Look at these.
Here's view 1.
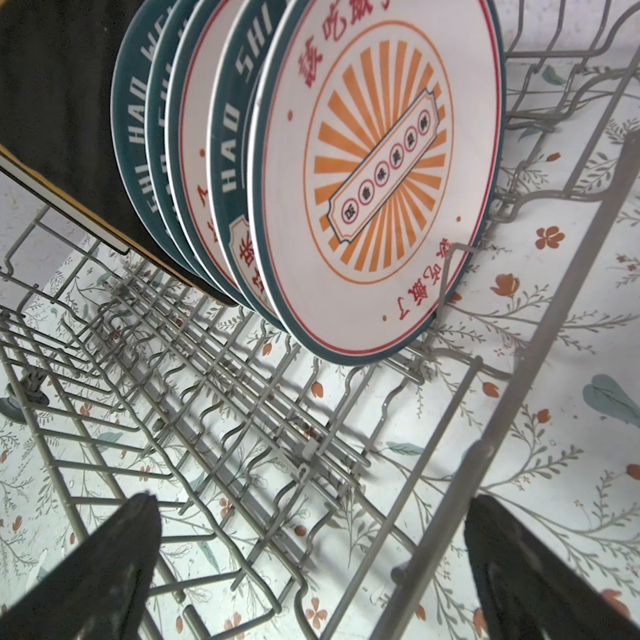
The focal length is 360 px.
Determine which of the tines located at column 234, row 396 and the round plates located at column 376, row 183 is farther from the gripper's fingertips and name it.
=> tines
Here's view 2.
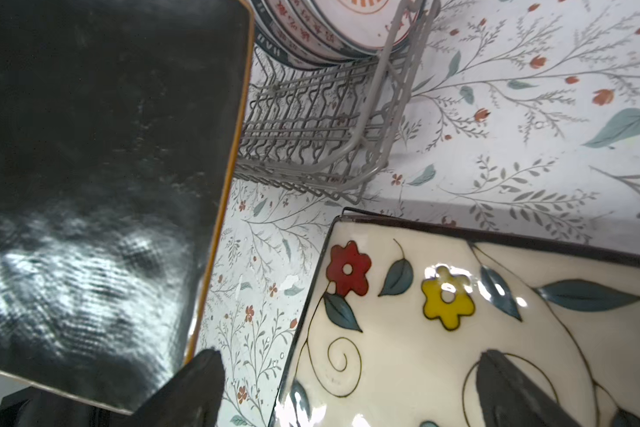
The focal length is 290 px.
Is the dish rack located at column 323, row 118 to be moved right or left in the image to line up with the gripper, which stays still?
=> right
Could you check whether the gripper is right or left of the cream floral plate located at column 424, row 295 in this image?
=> left
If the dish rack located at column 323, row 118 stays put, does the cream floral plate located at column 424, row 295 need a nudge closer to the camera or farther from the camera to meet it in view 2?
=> farther
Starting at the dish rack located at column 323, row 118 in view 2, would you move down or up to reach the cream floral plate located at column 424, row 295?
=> down
